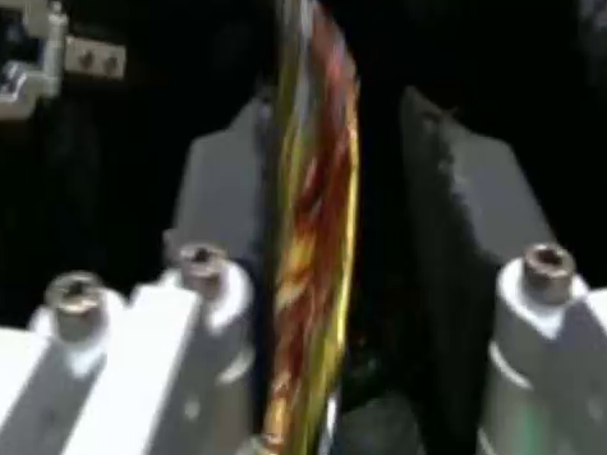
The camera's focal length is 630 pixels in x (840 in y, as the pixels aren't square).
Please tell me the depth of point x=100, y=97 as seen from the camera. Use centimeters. 27 centimeters
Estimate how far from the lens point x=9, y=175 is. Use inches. 10 inches
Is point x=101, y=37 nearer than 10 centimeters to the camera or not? no
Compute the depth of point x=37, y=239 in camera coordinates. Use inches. 11 inches
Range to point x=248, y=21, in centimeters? 28 centimeters
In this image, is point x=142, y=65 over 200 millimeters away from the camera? yes
